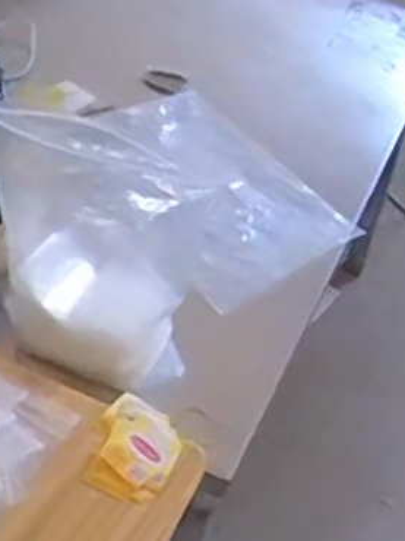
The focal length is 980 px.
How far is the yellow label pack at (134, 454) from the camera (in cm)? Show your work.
Endpoints: (153, 408), (110, 494)
Actual size ≈ 7.4 cm
Apparent size = √((153 - 110)² + (494 - 408)²) = 96 px
Depth = focal length × actual size / apparent size = 980 × 7.4 / 96 = 75.5 cm
